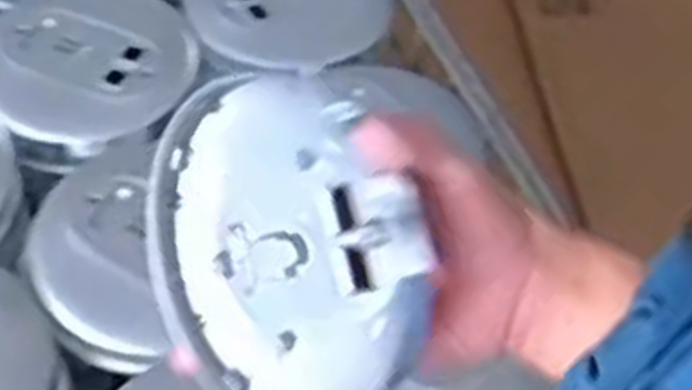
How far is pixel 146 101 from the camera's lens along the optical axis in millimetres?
796

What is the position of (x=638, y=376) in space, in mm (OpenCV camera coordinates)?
(105, 65, 459)

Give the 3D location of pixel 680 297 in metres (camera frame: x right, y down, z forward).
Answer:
(0.119, 0.036, 0.454)

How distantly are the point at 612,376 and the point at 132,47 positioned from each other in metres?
0.445

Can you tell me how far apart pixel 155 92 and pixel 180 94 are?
1.7 cm

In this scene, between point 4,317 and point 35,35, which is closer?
point 4,317

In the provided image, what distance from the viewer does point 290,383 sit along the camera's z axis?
0.505m

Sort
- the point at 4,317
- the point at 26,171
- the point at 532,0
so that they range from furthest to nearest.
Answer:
the point at 532,0
the point at 26,171
the point at 4,317

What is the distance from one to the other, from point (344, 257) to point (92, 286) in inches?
10.37

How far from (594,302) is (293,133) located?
13.0cm

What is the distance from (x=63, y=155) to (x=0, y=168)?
39 mm

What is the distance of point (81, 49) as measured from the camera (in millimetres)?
804

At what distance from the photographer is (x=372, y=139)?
1.422 ft

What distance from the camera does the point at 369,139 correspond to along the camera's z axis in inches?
17.10

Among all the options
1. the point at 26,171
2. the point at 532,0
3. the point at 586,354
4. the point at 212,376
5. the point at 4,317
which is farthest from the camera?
the point at 532,0

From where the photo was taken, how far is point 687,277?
0.462m

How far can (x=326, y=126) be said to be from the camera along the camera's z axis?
467 mm

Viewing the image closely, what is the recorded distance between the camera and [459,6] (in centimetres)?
133.9

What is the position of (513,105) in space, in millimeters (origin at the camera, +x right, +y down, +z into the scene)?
(174, -94, 1322)

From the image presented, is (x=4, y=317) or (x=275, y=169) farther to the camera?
(x=4, y=317)

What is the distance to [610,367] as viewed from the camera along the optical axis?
18.14 inches

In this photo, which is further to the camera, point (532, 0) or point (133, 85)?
point (532, 0)

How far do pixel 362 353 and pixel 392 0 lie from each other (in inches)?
16.11
